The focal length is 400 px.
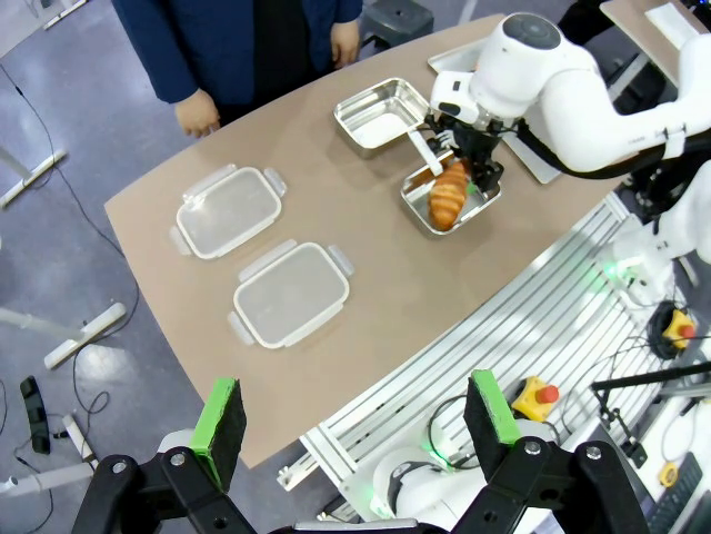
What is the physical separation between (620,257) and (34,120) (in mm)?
2873

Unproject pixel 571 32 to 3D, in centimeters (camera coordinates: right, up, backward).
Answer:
(129.2, 143.4, -186.0)

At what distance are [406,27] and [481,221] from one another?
1.244m

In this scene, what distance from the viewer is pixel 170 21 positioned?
1.929ft

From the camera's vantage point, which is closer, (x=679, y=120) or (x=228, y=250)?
(x=679, y=120)

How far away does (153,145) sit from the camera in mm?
1738

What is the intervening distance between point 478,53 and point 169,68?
0.752 meters

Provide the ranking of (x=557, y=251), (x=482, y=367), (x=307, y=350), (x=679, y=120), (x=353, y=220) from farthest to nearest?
(x=557, y=251), (x=482, y=367), (x=353, y=220), (x=307, y=350), (x=679, y=120)

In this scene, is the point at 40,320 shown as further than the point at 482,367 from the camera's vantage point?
Yes

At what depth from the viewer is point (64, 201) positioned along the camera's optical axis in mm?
1620

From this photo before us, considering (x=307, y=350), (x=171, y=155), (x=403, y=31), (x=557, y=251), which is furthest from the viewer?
(x=171, y=155)

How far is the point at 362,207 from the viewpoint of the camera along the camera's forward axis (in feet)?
2.491

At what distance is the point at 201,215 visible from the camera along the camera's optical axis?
0.722 metres

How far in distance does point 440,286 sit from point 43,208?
6.491 ft

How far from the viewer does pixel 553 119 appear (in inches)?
16.70

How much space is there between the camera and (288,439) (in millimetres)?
630

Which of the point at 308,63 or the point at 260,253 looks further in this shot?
the point at 308,63

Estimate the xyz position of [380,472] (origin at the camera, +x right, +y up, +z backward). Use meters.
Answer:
(0.047, -0.372, -0.693)

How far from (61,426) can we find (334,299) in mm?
1535

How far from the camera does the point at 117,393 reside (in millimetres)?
1420

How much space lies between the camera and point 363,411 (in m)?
0.785

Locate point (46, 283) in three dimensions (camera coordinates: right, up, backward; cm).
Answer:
(-145.5, -4.7, -150.4)

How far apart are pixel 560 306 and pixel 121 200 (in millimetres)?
1014
